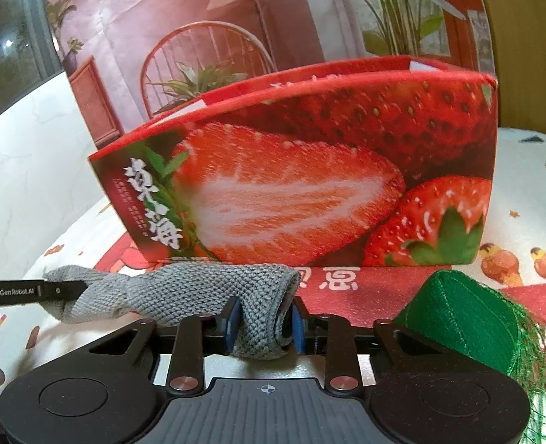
* **the strawberry box near [296, 186] depth from viewpoint:** 15.9 cm
* **lens-to-spot at pixel [286, 46] distance:** 49.9 cm
* **measured depth of the green tasselled cloth near [459, 324]:** 7.9 cm
* **far object the spot at pixel [388, 27] vs the spot at pixel [115, 195]:** the spot at pixel [388, 27]
* **estimated 3D distance, the strawberry box near [296, 186] to the green tasselled cloth near [459, 324]:** 11.4 cm
* **the spot at pixel [388, 85] depth:** 10.9 cm
* **farther from viewpoint the spot at pixel [87, 87] vs the spot at pixel [473, 129]:** the spot at pixel [87, 87]
